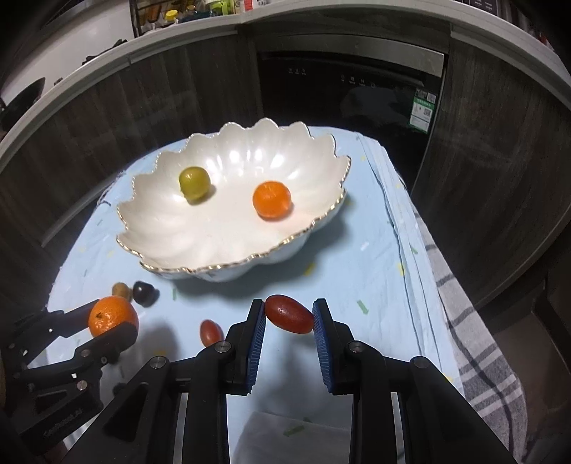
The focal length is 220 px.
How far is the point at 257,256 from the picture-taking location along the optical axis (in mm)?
162

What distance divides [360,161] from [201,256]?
27.5 centimetres

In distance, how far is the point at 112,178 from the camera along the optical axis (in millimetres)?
520

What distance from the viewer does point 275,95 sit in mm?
604

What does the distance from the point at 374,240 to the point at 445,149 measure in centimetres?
28.0

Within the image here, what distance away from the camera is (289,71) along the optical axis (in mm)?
486

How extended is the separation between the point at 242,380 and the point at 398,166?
50.9 cm

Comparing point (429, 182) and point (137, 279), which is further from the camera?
point (429, 182)

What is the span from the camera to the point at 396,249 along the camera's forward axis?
0.222 m

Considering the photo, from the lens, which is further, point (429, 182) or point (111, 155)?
point (111, 155)

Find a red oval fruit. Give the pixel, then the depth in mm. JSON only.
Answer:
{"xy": [289, 314], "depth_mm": 113}

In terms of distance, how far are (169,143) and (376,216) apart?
683 mm

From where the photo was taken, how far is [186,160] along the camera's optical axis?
1.012ft

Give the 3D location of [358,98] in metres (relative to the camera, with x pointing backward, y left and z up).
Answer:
(-0.399, -0.158, 0.333)

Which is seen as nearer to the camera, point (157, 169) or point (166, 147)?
point (157, 169)

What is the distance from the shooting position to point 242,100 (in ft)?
2.163

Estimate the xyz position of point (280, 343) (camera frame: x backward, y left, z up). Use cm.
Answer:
(-17.5, 0.7, -8.4)

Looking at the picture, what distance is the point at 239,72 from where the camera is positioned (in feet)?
1.872
